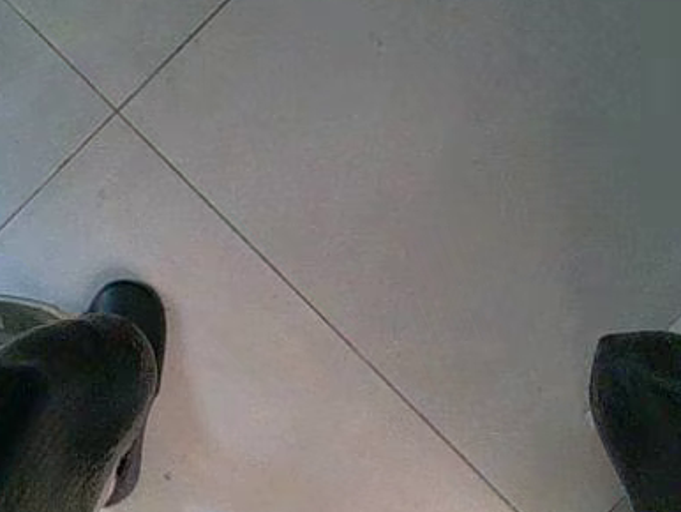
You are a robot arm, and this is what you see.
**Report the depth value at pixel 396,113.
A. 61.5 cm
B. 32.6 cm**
A. 61.5 cm

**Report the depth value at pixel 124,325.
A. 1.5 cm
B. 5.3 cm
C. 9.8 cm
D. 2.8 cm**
C. 9.8 cm

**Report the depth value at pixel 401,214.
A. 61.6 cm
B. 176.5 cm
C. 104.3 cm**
A. 61.6 cm

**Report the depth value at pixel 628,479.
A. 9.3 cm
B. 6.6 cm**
A. 9.3 cm

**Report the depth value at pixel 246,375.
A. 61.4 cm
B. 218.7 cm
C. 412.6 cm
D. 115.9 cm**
A. 61.4 cm

